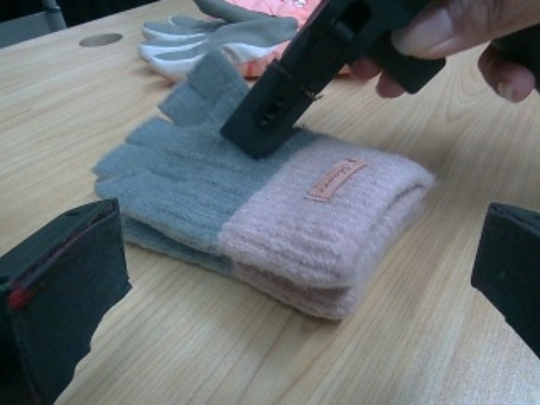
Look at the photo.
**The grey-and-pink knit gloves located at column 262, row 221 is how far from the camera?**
13.5 cm.

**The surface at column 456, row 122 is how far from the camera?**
24.8 cm.

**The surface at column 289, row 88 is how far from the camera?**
14.0 cm.

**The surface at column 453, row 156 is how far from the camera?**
21.8 cm.

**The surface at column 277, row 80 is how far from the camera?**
14.0 cm.

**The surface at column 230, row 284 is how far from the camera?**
15.3 cm.

